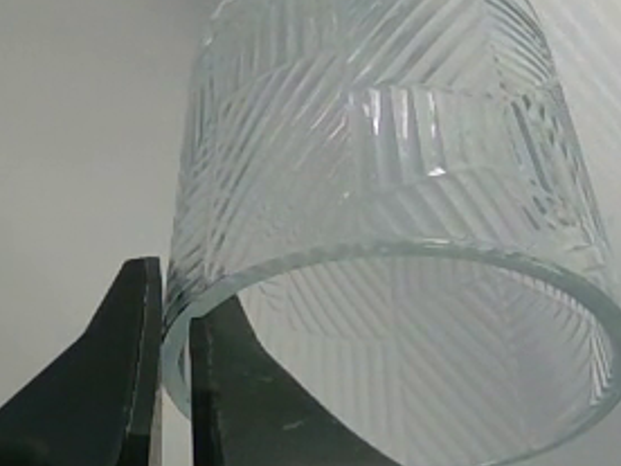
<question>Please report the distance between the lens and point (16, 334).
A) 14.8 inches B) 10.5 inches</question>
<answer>A</answer>
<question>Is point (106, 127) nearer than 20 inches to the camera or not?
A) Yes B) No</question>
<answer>A</answer>
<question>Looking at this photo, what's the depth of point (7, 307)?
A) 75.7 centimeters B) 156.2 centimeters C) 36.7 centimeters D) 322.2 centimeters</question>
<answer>C</answer>
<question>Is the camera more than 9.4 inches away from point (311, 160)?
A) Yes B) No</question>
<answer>B</answer>
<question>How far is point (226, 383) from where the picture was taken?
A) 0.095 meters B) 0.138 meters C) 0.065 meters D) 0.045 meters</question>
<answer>A</answer>
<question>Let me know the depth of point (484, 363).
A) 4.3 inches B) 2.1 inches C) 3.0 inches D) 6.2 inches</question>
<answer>D</answer>
